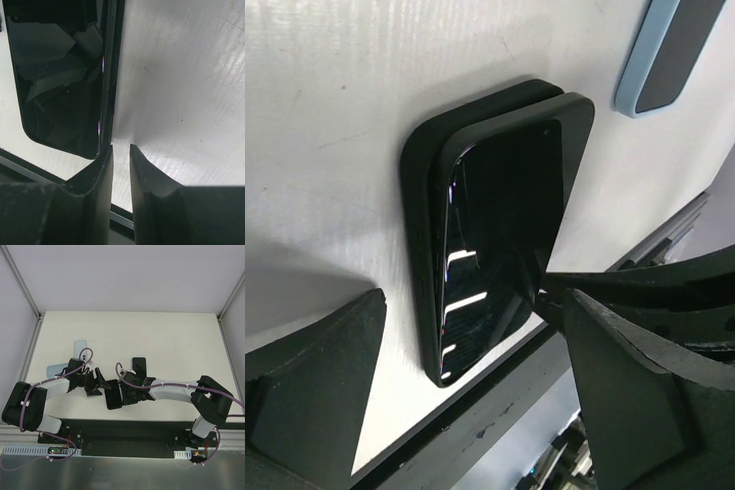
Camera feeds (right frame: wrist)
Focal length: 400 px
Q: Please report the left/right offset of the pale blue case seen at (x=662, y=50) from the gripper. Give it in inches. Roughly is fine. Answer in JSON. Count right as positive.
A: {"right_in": 4}
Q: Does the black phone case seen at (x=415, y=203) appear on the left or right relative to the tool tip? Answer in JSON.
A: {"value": "left"}
